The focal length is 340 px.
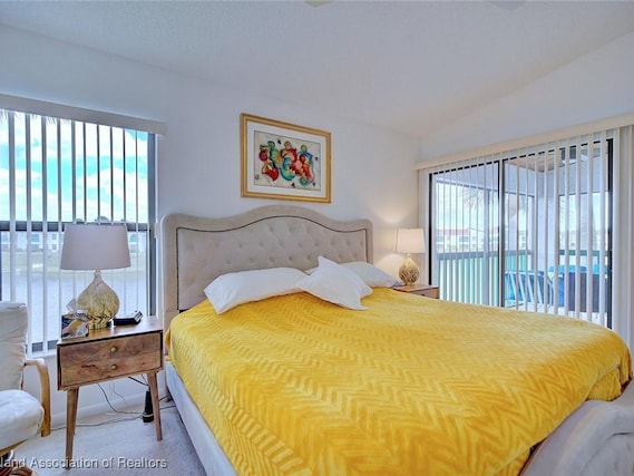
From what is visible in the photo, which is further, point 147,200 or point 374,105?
point 374,105

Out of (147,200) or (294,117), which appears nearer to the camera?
(147,200)

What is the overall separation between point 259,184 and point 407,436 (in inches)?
95.6

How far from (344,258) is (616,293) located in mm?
2205

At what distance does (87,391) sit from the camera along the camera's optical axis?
225cm

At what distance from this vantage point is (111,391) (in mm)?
2336

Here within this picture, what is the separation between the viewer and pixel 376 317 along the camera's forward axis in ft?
6.66

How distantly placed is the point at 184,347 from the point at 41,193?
1370 mm

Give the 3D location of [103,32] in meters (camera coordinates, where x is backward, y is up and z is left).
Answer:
(-2.11, 1.28, 1.33)

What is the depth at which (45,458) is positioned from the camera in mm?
1793

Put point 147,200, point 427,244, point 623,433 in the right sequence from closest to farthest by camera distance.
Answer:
point 623,433 → point 147,200 → point 427,244

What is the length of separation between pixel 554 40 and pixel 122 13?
306 cm

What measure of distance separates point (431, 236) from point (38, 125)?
3725mm

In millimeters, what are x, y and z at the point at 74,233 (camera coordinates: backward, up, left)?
(-1838, 24, 1316)

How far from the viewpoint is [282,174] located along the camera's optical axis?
3.05m

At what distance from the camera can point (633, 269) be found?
8.30 ft

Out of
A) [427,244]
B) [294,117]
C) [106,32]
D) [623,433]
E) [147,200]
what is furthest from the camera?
[427,244]

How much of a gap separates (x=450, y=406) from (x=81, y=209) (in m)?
2.43

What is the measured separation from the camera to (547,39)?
257 centimetres

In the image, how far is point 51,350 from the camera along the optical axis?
2.21 meters

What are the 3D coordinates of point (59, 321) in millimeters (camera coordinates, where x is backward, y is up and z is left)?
(-2218, -547, 1683)

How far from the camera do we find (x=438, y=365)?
1.20m

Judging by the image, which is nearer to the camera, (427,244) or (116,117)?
(116,117)
